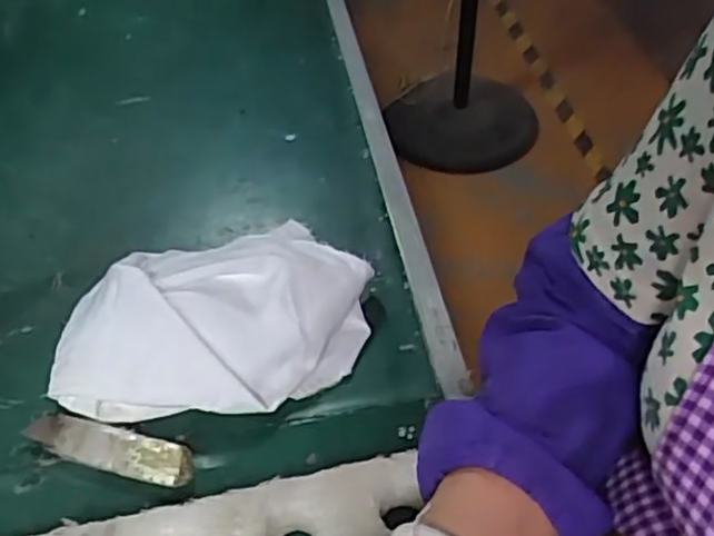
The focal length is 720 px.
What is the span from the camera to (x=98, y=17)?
829 millimetres

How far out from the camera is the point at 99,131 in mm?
679

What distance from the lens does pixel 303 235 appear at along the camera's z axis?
0.52 meters

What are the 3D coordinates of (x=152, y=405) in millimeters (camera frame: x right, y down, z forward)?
(-128, 86, 456)

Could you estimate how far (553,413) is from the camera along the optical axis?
339 millimetres

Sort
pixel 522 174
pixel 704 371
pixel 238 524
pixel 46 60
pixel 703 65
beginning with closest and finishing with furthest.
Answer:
pixel 704 371, pixel 703 65, pixel 238 524, pixel 46 60, pixel 522 174

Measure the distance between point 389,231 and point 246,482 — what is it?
23.0 centimetres

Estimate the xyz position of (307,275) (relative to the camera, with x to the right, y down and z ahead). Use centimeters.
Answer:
(-3.4, 0.5, 49.2)

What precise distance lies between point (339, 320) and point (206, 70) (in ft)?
1.23

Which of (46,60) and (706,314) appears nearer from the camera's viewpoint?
(706,314)

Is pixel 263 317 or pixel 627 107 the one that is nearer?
pixel 263 317

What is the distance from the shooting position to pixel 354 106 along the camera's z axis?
0.70 metres

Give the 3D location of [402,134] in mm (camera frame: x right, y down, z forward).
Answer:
(118, -351, 1897)

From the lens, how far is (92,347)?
18.21 inches

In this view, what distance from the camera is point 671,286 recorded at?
0.33 metres

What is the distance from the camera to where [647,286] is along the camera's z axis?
0.34m

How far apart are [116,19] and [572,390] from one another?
69.6 centimetres

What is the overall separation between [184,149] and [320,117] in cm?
13.3

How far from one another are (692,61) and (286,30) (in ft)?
1.87

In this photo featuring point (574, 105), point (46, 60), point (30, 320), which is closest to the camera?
point (30, 320)

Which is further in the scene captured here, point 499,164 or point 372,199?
point 499,164

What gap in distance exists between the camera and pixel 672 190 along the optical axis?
0.32m

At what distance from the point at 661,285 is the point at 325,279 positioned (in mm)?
229
